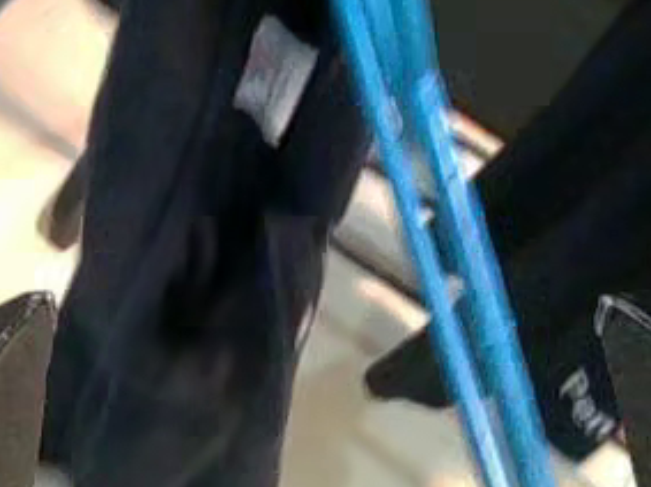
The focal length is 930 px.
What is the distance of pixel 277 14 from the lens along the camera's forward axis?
287mm

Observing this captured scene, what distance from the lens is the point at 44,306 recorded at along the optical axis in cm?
10.5

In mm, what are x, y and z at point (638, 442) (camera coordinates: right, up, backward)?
(34, -22, -108)

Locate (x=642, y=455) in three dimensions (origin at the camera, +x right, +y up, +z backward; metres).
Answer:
(0.034, -0.023, -0.106)

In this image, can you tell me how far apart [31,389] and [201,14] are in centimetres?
19.8

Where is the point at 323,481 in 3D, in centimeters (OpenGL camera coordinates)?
(-0.4, -24.3, -98.0)

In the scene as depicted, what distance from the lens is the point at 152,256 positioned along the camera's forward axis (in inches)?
13.66

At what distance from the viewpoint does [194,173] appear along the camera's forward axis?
12.70 inches

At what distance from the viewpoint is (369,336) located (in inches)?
42.75

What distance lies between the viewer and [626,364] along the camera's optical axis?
112mm

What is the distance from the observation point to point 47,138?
3.207 ft

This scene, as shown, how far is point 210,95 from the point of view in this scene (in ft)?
0.990

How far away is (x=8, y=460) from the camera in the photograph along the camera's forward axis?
9.3 centimetres
